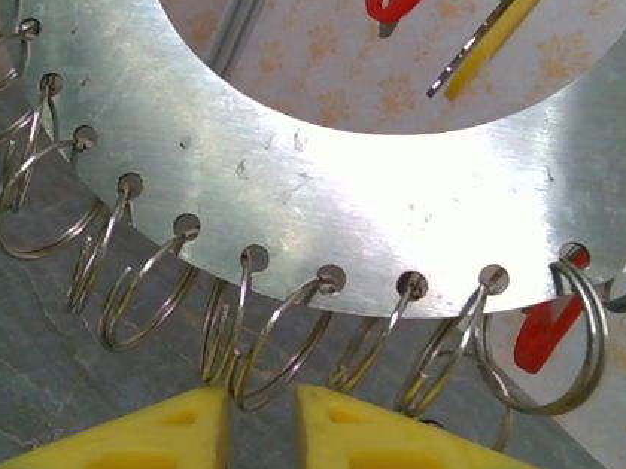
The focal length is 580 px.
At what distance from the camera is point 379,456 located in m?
0.074

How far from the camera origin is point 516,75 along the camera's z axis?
0.619 metres

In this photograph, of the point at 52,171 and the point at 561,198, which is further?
the point at 52,171

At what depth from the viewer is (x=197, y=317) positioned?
0.460 metres

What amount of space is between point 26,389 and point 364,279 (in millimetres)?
316

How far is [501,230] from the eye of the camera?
3.38 inches

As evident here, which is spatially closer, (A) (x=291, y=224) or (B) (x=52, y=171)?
(A) (x=291, y=224)

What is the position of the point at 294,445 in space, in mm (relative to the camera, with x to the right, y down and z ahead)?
(-14, 143, 404)

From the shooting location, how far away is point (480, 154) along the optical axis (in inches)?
3.43

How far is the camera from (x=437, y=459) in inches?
2.87

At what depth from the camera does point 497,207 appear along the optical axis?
0.086 m

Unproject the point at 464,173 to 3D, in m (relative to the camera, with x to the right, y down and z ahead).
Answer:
(0.022, -0.009, 0.087)

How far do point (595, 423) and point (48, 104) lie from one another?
0.622 meters

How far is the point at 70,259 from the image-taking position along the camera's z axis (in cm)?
44.0

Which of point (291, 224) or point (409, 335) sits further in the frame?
point (409, 335)

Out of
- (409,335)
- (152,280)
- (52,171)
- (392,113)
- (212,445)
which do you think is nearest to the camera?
(212,445)

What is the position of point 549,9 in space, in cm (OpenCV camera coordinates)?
(23.8, -22.8, 59.3)

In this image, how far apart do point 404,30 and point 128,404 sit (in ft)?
1.753

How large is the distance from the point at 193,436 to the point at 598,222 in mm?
63

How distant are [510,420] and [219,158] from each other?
0.477m

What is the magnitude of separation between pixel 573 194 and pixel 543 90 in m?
0.570

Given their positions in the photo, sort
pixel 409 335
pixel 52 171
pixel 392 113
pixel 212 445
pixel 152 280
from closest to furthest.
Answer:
pixel 212 445, pixel 152 280, pixel 52 171, pixel 409 335, pixel 392 113

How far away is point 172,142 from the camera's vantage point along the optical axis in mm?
91
